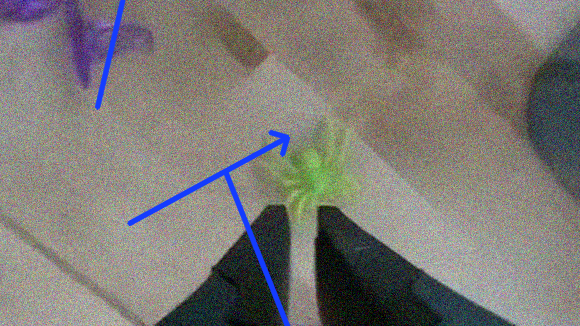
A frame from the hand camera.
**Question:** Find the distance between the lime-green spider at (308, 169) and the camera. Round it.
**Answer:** 6 in

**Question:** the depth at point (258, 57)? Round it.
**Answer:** 6 in

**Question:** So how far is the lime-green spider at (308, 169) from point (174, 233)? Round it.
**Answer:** 2 in

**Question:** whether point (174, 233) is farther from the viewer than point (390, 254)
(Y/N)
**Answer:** Y

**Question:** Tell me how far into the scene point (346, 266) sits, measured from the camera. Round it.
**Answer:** 3 in

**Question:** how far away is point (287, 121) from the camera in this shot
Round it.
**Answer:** 6 in

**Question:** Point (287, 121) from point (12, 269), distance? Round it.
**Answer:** 4 in

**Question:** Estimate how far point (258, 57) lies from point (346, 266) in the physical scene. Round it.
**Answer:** 3 in

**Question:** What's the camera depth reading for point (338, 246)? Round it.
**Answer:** 3 in

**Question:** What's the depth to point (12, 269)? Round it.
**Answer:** 6 in

